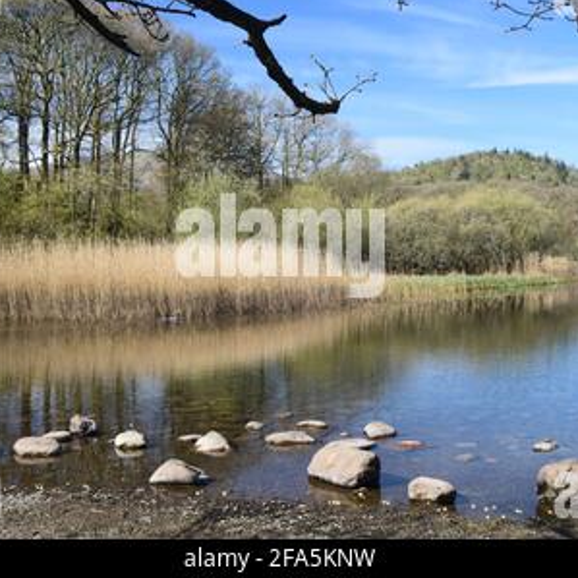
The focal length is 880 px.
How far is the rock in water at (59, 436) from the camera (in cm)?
815.6
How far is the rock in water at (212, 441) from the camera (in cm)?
778.5
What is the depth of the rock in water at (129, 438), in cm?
792.2
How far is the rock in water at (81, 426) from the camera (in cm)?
852.3
